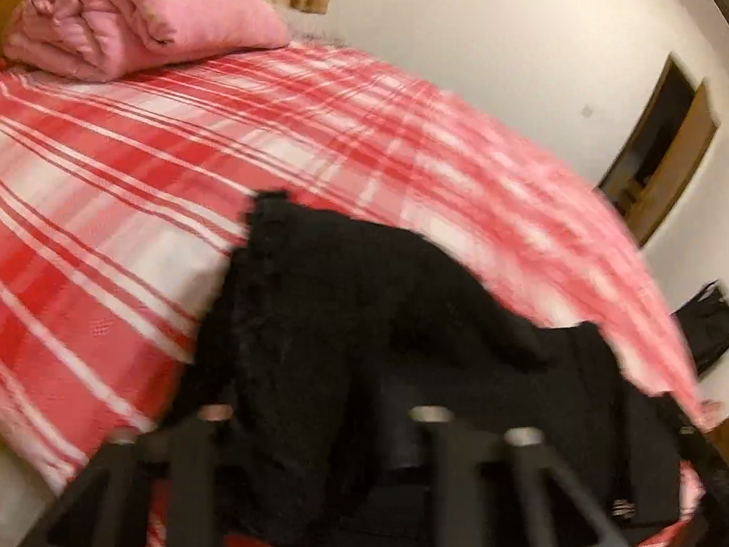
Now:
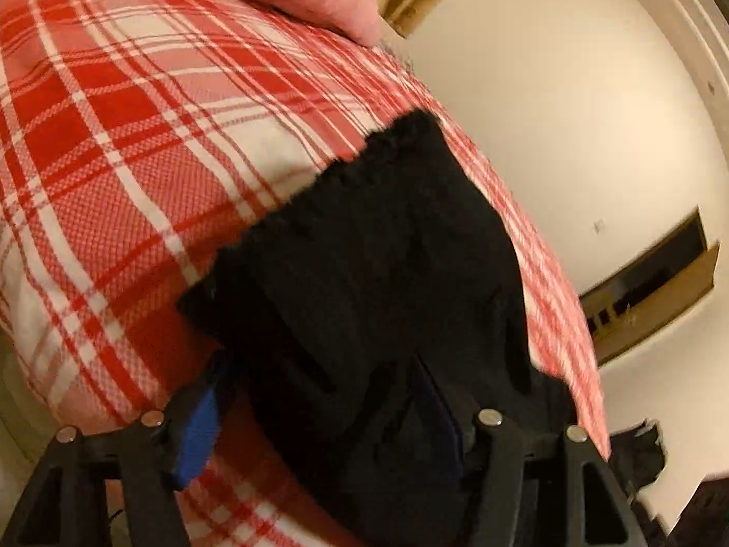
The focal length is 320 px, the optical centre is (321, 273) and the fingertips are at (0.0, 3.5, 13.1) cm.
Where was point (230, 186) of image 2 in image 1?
[146, 327]
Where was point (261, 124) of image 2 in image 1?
[158, 239]
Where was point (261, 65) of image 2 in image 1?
[151, 158]
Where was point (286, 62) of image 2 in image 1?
[179, 134]
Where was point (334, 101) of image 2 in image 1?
[239, 150]
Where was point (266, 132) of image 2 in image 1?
[164, 246]
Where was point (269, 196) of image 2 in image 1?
[182, 317]
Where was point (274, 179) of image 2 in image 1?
[184, 294]
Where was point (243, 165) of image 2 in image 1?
[151, 297]
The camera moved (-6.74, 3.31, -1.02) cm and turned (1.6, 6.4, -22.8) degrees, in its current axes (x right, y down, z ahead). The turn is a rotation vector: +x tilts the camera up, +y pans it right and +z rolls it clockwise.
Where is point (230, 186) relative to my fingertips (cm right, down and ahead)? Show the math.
Same point in image 1: (146, 327)
Lens distortion: too large to triangulate
Depth ≈ 14.6 cm
Right of the camera ≈ -4.4 cm
Down from the camera ≈ -4.2 cm
From the fingertips = (right, down, depth) − fingertips = (-4.4, -4.2, 14.6) − (0.0, 3.5, 13.1) = (-4.4, -7.7, 1.5) cm
Between the fingers? no
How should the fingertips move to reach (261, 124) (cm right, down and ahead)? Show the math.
Same point in image 1: (158, 239)
Lens distortion: too large to triangulate
Depth ≈ 17.9 cm
Right of the camera ≈ -3.7 cm
Down from the camera ≈ -9.2 cm
From the fingertips = (right, down, depth) − fingertips = (-3.7, -9.2, 17.9) − (0.0, 3.5, 13.1) = (-3.7, -12.7, 4.8) cm
Between the fingers? no
